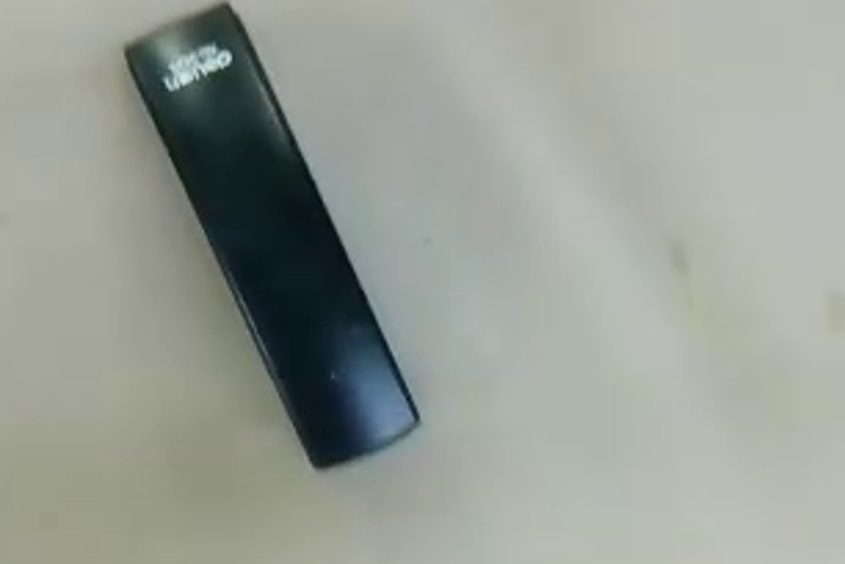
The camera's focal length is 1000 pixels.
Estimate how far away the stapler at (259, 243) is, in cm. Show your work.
Real span ~ 3.1 cm
Edges: (219, 262), (327, 212)
Apparent span = sqrt((327 - 219)**2 + (262 - 212)**2) = 119 px
Distance = focal length * real span / apparent span = 1000 * 3.1 / 119 = 26.1 cm
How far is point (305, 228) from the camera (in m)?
0.257
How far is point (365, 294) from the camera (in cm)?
28.6
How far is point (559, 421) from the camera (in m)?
0.302
